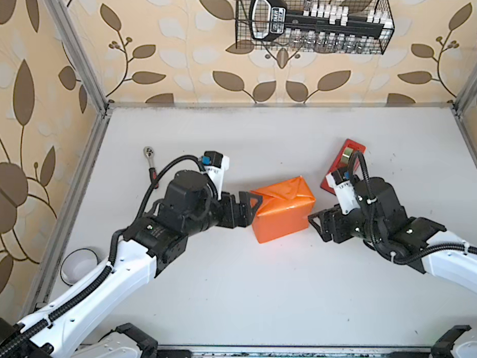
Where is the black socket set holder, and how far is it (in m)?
(269, 16), 0.852 m
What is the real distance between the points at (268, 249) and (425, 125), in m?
0.648
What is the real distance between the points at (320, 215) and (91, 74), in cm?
83.6
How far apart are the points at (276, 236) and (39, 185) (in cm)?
60.8
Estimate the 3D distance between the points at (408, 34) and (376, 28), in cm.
27.6
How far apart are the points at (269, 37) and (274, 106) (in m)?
0.393
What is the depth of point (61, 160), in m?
1.028
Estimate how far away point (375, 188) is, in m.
0.660
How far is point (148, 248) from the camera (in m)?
0.563
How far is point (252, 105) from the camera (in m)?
1.265
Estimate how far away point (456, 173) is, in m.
1.067
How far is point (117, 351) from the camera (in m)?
0.606
